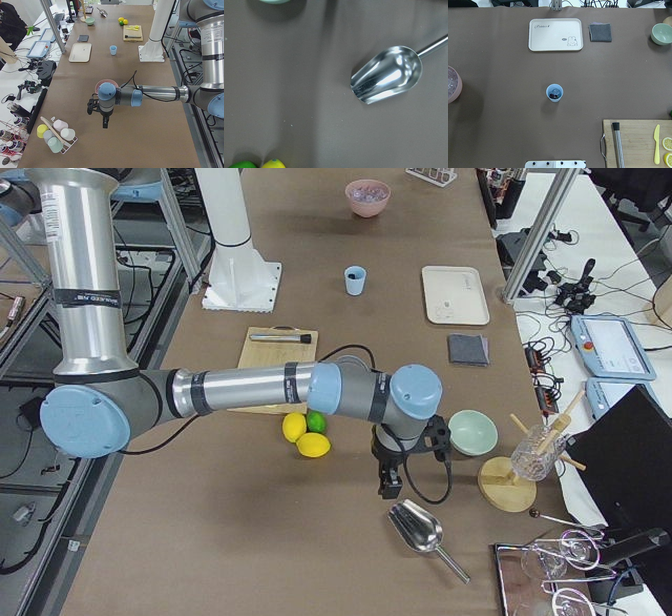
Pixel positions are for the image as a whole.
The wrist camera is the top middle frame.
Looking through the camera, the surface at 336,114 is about 39.0 cm away.
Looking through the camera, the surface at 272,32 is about 37.9 cm away.
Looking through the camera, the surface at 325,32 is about 37.8 cm away.
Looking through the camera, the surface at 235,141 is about 39.5 cm away.
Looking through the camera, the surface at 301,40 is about 37.9 cm away.
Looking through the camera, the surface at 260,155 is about 39.6 cm away.
